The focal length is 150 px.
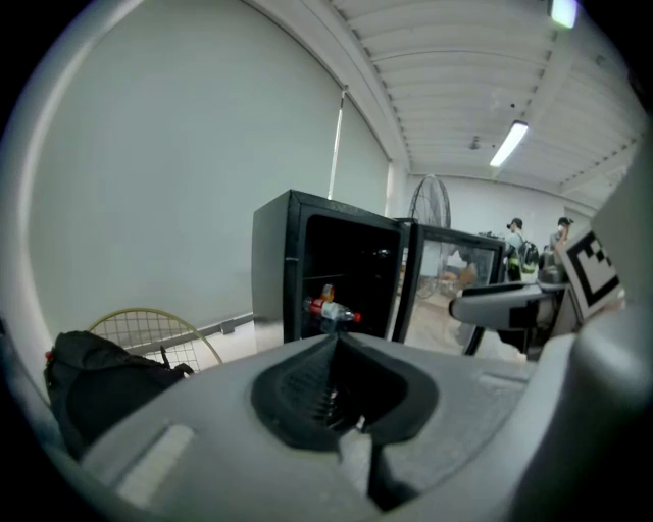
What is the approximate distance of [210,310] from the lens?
0.664 meters

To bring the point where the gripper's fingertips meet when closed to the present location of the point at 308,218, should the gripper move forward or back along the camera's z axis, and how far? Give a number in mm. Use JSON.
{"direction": "forward", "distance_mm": 155}

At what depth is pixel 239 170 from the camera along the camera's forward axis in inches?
26.18

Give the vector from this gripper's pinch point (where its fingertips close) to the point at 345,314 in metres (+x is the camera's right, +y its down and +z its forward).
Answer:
(0.039, 0.158, 0.452)

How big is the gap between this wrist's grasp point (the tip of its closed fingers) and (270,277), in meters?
0.247

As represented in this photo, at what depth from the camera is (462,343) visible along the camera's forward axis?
0.474 meters

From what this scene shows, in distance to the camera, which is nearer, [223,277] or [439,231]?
[439,231]

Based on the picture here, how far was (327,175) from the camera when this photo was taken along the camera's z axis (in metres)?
1.239

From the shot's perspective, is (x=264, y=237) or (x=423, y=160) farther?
(x=423, y=160)

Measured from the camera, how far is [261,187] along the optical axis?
795mm

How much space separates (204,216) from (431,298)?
1.002 m

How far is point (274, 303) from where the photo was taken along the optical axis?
0.966 ft

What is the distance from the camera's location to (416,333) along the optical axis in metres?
0.491

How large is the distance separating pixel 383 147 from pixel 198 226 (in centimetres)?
283.5

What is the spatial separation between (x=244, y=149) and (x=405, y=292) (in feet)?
3.269

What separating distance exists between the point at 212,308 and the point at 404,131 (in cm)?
340.2

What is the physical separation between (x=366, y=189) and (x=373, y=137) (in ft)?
3.025

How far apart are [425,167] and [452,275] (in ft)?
12.294

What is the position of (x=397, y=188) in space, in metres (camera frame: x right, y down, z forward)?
(1.241, -1.368, 2.695)

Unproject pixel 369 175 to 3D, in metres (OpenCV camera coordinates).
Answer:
(0.510, -1.152, 1.954)

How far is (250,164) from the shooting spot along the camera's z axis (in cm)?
70.6

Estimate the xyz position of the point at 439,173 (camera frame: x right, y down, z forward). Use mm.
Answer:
(2386, -1916, 2802)

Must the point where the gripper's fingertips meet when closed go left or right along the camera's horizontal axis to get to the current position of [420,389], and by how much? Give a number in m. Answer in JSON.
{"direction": "right", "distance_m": 0.025}

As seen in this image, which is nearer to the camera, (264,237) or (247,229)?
(264,237)

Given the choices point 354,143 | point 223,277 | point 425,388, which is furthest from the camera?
point 354,143

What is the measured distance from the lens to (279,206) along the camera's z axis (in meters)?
0.270

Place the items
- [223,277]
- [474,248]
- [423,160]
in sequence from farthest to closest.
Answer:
[423,160] → [223,277] → [474,248]
